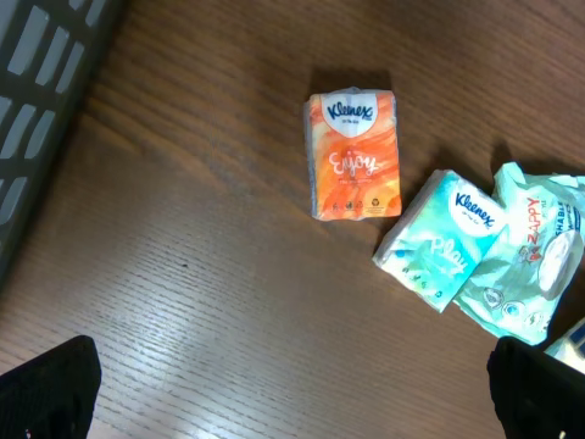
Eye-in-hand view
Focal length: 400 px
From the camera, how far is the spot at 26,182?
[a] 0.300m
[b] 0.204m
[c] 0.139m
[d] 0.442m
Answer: [b]
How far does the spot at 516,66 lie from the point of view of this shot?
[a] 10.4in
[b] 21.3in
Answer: [a]
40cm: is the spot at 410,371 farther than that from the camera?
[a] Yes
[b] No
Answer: [b]
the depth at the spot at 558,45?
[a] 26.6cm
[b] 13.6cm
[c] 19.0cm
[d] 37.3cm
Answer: [a]
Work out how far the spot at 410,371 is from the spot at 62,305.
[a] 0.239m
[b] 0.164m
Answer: [a]
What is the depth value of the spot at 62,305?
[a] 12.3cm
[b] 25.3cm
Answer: [b]
